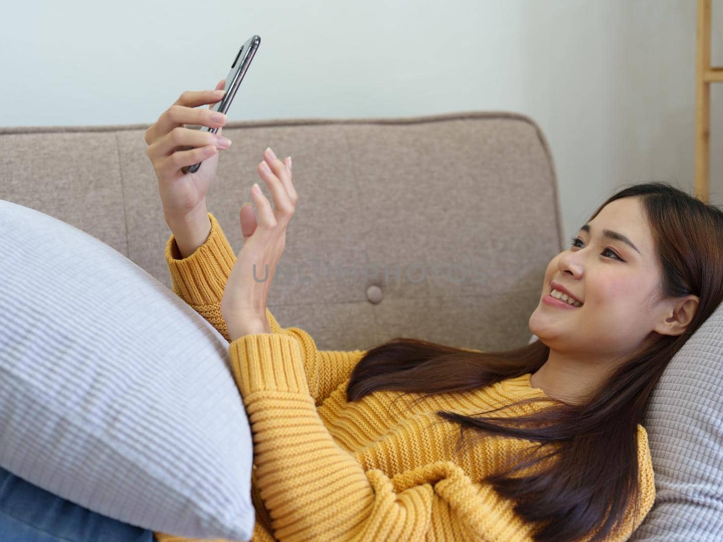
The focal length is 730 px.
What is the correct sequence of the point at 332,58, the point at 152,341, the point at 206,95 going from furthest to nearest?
the point at 332,58
the point at 206,95
the point at 152,341

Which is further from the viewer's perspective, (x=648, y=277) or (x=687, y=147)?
(x=687, y=147)

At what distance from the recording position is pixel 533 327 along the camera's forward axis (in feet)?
3.51

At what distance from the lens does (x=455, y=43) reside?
1.68 meters

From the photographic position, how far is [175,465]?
64 cm

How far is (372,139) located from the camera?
136 cm

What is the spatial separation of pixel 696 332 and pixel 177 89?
106 centimetres

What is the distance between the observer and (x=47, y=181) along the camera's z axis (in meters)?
1.16

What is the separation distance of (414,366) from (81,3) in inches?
36.7

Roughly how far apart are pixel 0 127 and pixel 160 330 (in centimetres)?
66

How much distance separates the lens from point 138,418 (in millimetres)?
648

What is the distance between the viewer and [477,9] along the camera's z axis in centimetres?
168

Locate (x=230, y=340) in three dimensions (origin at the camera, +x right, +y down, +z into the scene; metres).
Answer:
(-0.17, 0.09, 0.97)

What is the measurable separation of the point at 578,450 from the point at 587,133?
113 centimetres

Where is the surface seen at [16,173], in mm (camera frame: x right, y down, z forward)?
(-542, -153, 1148)

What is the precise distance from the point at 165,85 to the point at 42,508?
3.19 feet

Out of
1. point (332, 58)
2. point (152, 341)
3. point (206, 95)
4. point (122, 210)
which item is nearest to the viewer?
point (152, 341)

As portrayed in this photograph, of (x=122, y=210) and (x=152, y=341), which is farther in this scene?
(x=122, y=210)

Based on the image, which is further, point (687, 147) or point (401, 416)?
point (687, 147)

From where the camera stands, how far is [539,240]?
140cm

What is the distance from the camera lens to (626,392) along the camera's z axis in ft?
3.25

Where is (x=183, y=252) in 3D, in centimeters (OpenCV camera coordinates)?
(-26, -3, 105)

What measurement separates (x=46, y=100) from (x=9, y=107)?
0.07 metres
